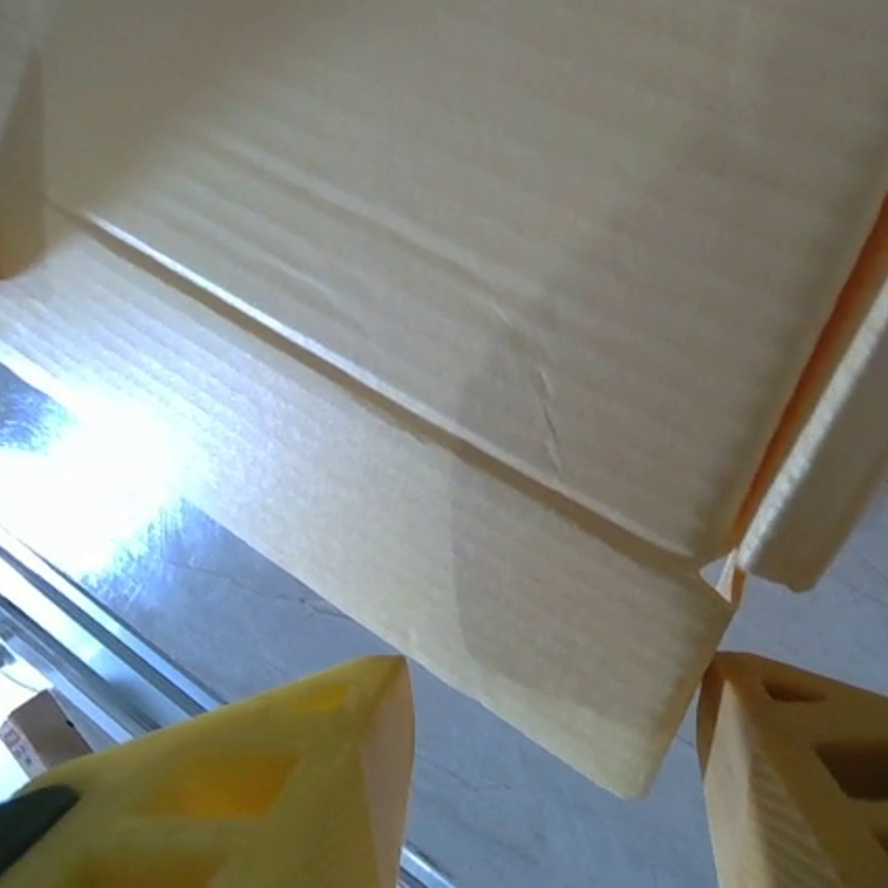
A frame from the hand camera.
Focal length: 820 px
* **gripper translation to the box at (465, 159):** Left: 1 cm, up: 6 cm, forward: 1 cm.
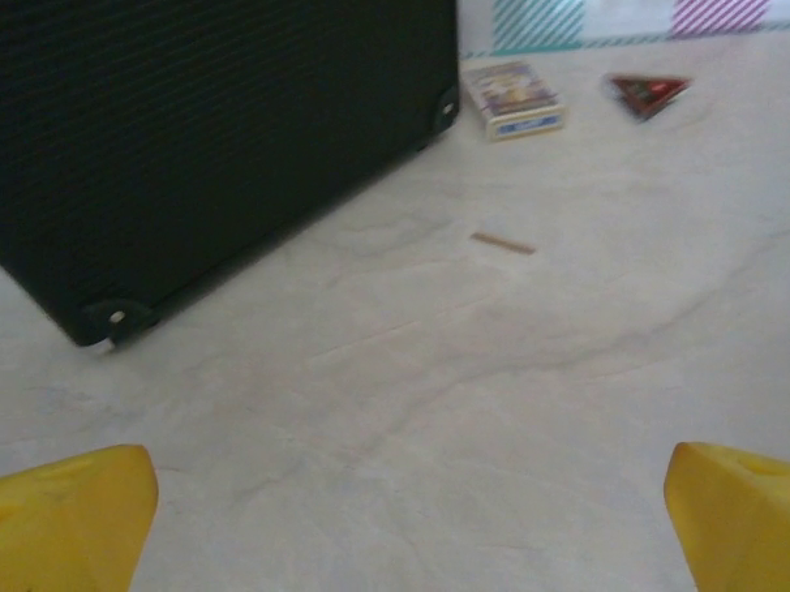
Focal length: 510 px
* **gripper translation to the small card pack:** Right: 9 cm, up: 3 cm, forward: 35 cm.
